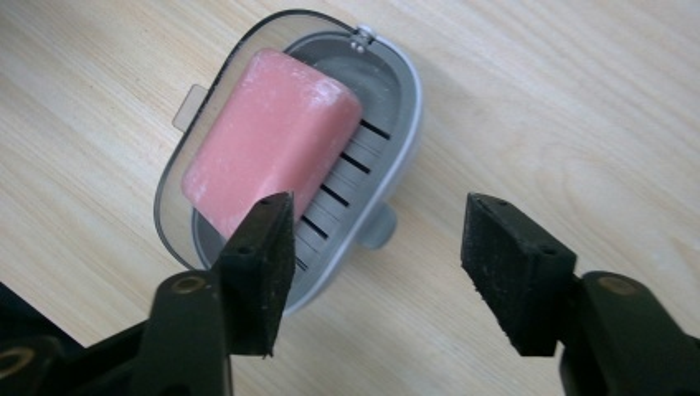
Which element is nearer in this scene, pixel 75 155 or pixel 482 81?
pixel 482 81

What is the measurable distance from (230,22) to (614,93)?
0.673 feet

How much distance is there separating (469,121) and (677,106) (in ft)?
0.335

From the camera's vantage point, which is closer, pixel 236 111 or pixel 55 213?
pixel 236 111

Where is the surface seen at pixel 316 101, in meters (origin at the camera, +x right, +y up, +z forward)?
(-0.015, 0.043, 0.159)

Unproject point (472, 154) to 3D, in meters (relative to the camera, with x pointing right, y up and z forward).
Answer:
(0.065, 0.023, 0.189)

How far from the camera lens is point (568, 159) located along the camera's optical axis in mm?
186

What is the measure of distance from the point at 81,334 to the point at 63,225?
0.223 feet

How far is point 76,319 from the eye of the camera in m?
0.218

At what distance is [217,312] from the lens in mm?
61

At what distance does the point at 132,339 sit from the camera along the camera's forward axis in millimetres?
64

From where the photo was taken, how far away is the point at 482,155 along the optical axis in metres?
0.189

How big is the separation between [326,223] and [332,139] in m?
0.042

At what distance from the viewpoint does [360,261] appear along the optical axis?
7.83 inches

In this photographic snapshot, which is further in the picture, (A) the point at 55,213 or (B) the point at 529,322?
(A) the point at 55,213

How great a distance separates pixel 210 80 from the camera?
19.8cm

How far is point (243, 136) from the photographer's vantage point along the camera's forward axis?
168 mm
